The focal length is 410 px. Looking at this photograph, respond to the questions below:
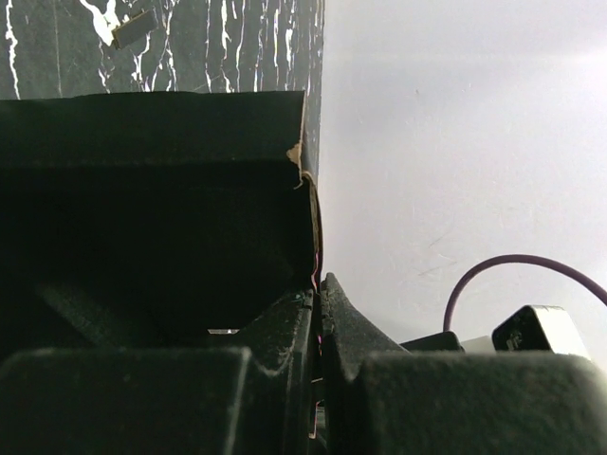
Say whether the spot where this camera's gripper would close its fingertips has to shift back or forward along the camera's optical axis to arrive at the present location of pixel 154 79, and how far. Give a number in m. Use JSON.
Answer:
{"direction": "forward", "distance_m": 0.034}

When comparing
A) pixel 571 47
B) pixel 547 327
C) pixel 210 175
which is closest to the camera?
pixel 210 175

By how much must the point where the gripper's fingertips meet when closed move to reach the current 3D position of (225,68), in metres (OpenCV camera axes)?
(-0.054, -0.120, 0.113)

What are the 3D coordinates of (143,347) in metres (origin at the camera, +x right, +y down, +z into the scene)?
(-0.069, 0.052, 0.180)

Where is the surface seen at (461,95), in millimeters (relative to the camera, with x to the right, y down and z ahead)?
(257, -215, 654)

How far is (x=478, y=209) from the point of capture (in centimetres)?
65.8

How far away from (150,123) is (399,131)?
24.66 inches

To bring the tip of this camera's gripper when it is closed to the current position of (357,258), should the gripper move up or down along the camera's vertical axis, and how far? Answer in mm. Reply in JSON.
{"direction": "down", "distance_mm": 34}

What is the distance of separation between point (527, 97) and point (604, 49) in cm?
13.1

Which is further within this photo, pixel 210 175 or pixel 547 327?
pixel 547 327

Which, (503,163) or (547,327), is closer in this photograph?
(547,327)

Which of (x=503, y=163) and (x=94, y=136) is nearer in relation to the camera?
(x=94, y=136)

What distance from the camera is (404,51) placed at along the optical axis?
667 mm

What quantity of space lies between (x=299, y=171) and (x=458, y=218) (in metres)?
0.633

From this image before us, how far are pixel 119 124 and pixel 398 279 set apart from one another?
2.090 ft

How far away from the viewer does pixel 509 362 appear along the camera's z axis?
0.032 metres

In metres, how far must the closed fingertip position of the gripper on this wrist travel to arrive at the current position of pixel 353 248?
0.557

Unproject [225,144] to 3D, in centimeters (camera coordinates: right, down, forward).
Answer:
(-1.7, -1.8, 8.9)

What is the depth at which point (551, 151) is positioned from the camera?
2.077ft

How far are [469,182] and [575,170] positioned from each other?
16.3 cm

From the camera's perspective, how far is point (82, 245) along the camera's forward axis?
133 mm

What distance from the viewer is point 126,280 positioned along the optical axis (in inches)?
5.99

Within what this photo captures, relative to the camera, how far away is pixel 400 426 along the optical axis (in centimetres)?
3.0

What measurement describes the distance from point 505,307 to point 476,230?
136mm

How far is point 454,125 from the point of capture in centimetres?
65.8

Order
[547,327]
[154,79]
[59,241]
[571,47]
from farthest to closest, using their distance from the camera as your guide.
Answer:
[571,47]
[547,327]
[154,79]
[59,241]

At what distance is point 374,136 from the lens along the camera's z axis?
68.4cm
